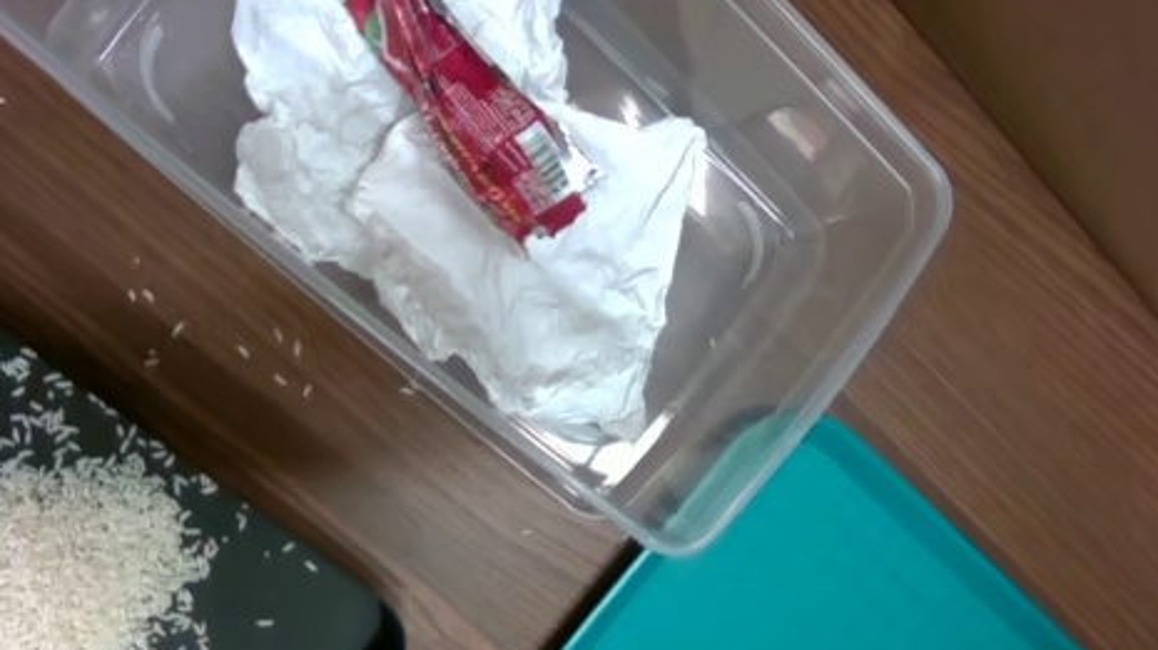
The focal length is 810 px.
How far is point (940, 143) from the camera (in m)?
0.429
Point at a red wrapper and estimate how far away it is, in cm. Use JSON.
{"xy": [516, 163], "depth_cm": 34.3}
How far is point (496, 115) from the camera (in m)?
0.340
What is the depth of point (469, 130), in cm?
33.8
